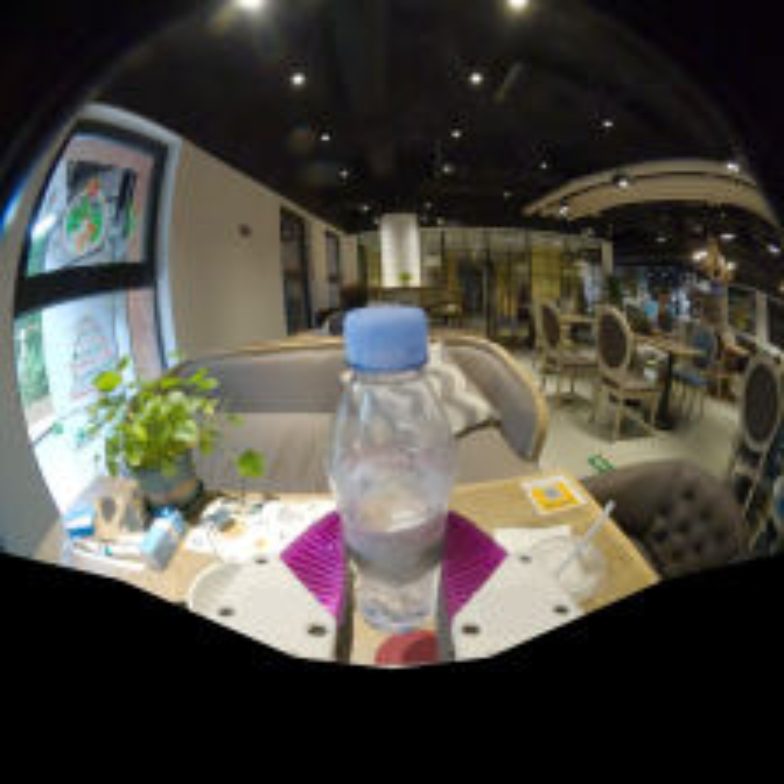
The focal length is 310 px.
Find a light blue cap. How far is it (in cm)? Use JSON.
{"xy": [386, 337], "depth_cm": 7.8}
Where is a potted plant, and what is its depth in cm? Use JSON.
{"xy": [152, 432], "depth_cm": 37.1}
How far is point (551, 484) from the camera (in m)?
0.498
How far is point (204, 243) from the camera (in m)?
1.703
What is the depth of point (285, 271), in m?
3.496
